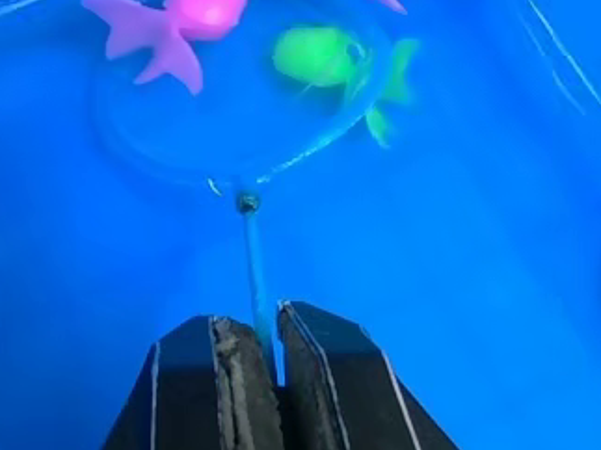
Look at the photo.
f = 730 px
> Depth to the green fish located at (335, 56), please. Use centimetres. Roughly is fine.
I'd estimate 19 cm.
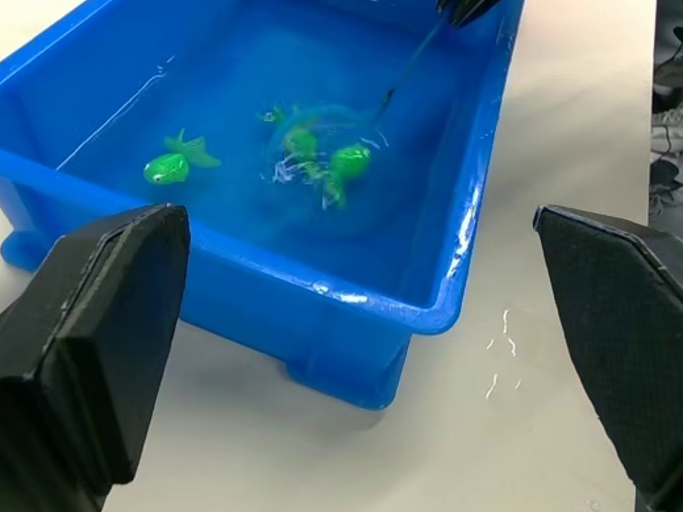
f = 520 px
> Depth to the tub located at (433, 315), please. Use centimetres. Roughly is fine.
I'd estimate 16 cm.
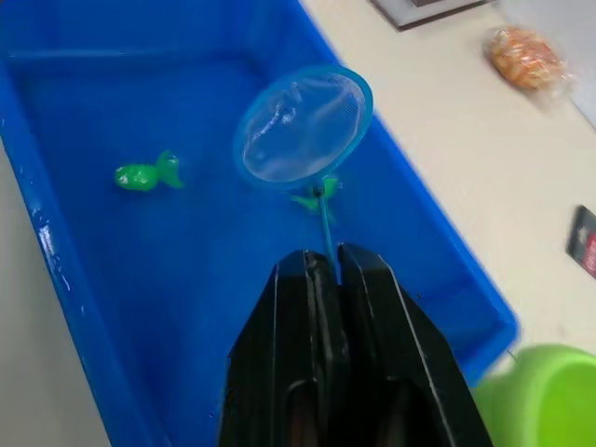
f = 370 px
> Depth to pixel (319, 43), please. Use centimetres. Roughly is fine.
I'd estimate 22 cm.
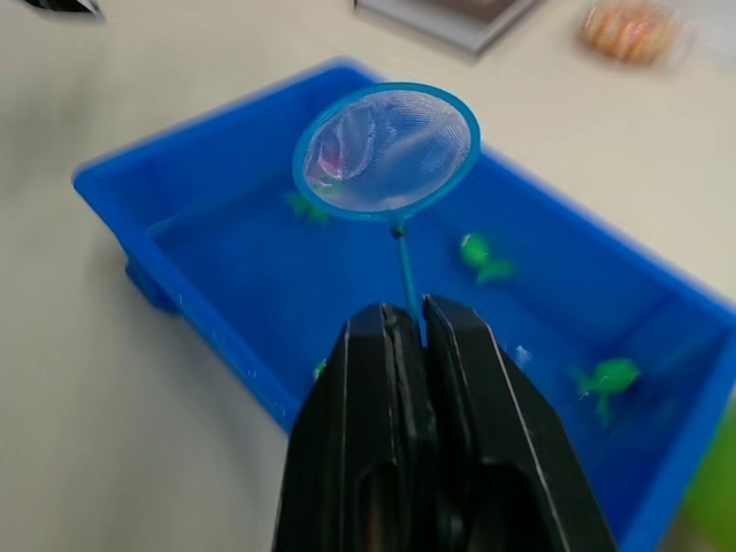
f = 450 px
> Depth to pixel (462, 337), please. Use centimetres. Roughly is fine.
I'd estimate 7 cm.
